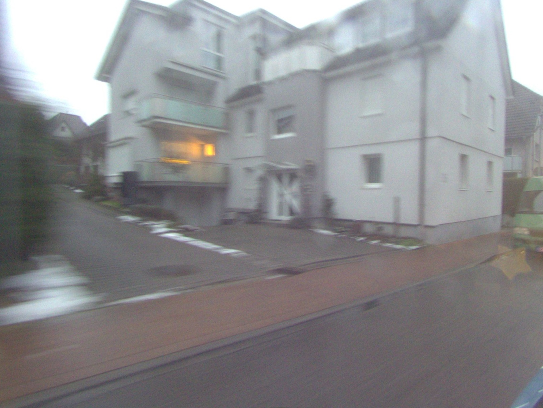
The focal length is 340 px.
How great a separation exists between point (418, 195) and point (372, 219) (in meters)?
1.81

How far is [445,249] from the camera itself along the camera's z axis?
388 inches

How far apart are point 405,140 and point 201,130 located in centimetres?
1074

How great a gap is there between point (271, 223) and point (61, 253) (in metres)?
8.09

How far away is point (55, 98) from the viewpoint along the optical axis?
4658mm

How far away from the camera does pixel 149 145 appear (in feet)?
56.8

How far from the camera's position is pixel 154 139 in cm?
1700

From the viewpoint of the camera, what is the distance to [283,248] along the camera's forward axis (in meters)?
8.92

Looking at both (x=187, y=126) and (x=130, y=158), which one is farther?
(x=130, y=158)

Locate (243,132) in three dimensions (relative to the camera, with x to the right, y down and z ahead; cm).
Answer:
(-148, -365, 1783)

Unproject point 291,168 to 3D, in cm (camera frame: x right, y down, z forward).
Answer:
(85, -143, 1422)

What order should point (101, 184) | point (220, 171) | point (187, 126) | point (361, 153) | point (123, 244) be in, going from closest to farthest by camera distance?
1. point (123, 244)
2. point (361, 153)
3. point (187, 126)
4. point (220, 171)
5. point (101, 184)

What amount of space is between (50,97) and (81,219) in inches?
361

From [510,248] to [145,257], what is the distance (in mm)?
10221

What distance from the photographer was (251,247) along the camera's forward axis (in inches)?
360

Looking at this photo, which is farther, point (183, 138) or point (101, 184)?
point (101, 184)

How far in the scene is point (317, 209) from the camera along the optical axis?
13490 mm

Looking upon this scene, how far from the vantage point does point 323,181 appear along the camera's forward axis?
1370 cm

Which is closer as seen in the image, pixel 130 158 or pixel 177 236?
pixel 177 236

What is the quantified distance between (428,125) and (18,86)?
10520mm

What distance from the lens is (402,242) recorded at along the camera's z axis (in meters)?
10.2

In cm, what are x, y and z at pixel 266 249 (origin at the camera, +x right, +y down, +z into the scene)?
(-13, 114, 886)

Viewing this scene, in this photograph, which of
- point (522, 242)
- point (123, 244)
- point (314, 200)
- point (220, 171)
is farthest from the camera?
point (220, 171)
